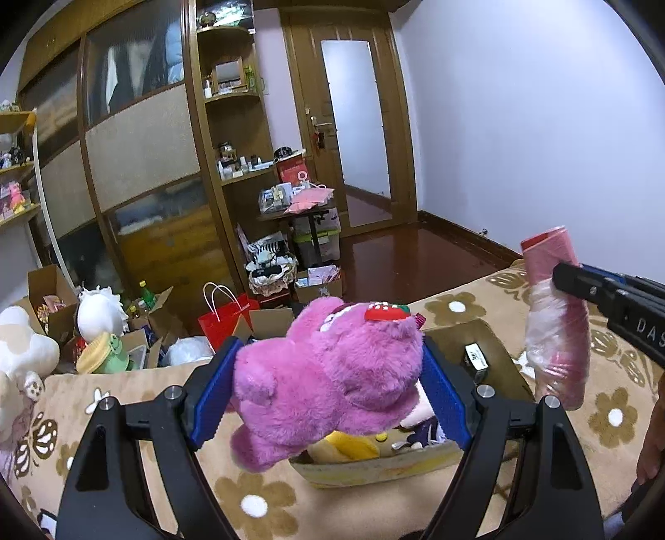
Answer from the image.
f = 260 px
(1) Check whether the camera can see a pink plush bear.
Solution: Yes
(2) Give a pixel on a red paper bag, and its distance along the optical axis in cm.
Solution: (225, 322), 82cm
(3) Where along the depth axis is the open cardboard box seen at (374, 467), counting from the camera? Roughly is fine.
Solution: The depth is 18cm.
(4) Along the viewing direction, how far away is the flowered bed cover seen at (491, 303)? Roughly is fine.
Solution: Roughly 45cm.
